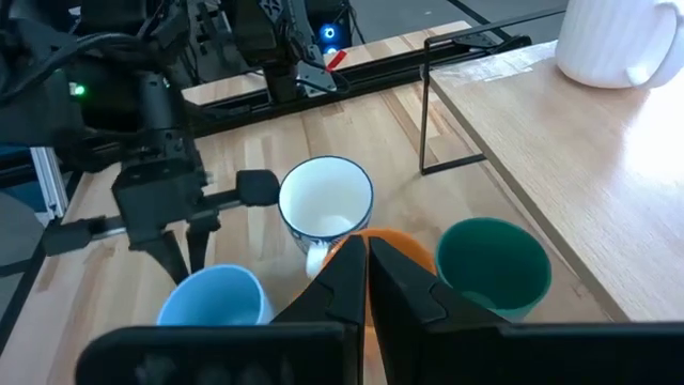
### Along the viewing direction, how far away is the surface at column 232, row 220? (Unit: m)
0.455 meters

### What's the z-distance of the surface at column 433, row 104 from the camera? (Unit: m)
0.565 meters

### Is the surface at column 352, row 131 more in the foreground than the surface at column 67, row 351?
Nope

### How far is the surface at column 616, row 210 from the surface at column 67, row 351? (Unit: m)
0.506 meters

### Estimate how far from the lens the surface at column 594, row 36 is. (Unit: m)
0.271 meters

